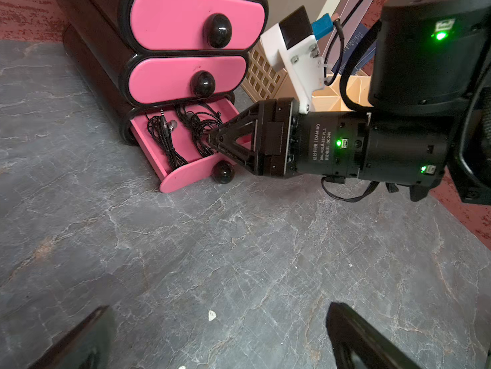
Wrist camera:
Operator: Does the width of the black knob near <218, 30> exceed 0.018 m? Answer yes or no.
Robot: yes
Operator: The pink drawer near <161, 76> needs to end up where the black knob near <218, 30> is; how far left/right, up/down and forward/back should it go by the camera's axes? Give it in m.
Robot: 0.064 m to the right / 0.035 m up / 0.019 m back
